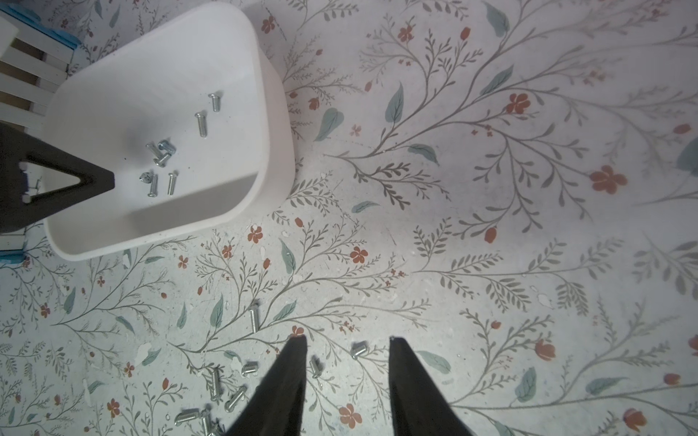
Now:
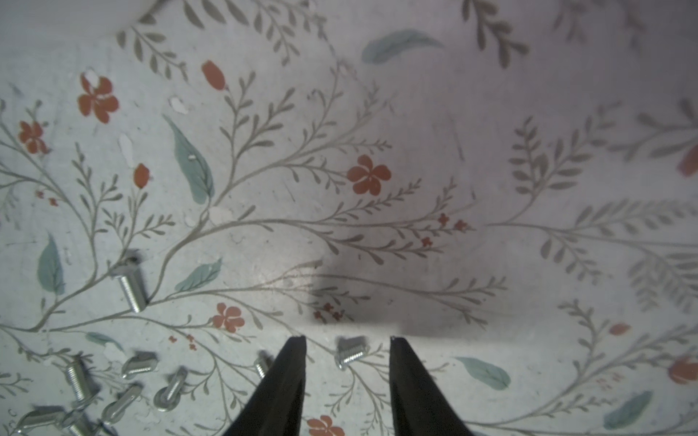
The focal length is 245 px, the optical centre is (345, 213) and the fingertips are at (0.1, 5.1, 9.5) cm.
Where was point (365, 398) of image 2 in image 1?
[371, 387]
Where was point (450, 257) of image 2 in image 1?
[400, 290]
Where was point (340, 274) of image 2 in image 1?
[350, 304]
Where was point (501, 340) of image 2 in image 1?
[437, 338]
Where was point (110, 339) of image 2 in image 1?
[236, 354]
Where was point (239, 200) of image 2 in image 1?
[305, 270]
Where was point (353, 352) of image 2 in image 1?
[360, 352]
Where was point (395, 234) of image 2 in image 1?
[373, 280]
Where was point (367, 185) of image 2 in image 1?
[358, 258]
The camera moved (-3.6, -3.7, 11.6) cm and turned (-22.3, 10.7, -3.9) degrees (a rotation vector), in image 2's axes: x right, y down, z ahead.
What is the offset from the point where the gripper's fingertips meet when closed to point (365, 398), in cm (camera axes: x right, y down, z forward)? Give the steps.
Match in image 1: (371, 387)
Lens distortion: small
Corrected for the turn = (371, 387) rotated by (22.3, -10.7, 3.9) degrees = (317, 270)
Parallax in y = 270 - 398 = -128 px
Pixels from centre = 270 - 213 = 57 px
Depth = (focal length * move down - pixels from centre * move ahead) / parallax = (245 * (-3.7) - 57 * 11.6) / (-128) = (-906.5 - 661.2) / (-128) = -1567.7 / (-128) = 12.2 cm
Right of the camera ~ 1.0 cm
Down from the camera ~ 8.6 cm
Offset = (right, down, depth) - fingertips = (1.0, 8.6, 12.2) - (0.1, 5.1, 9.5) = (0.9, 3.5, 2.7) cm
If I closed now, would that point be between the fingertips? no
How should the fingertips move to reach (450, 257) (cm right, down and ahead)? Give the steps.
Match in image 1: (400, 290)
Lens distortion: small
Corrected for the turn = (400, 290) rotated by (22.3, -10.7, 3.9) degrees = (350, 193)
Parallax in x = 350 - 450 = -100 px
Pixels from centre = 350 - 345 = 5 px
Depth = (focal length * move right - pixels from centre * move ahead) / parallax = (245 * (-3.6) - 5 * 11.6) / (-100) = (-882 - 58) / (-100) = -940 / (-100) = 9.4 cm
Right of the camera = (x - centre x) * depth / focal length = (450 - 345) * 9.4 / 245 = 4.0 cm
Down from the camera = (y - centre y) * depth / focal length = (257 - 213) * 9.4 / 245 = 1.7 cm
Offset = (right, down, depth) - fingertips = (4.0, 1.7, 9.4) - (0.1, 5.1, 9.5) = (3.9, -3.4, -0.1) cm
If I closed now, would that point be between the fingertips? no
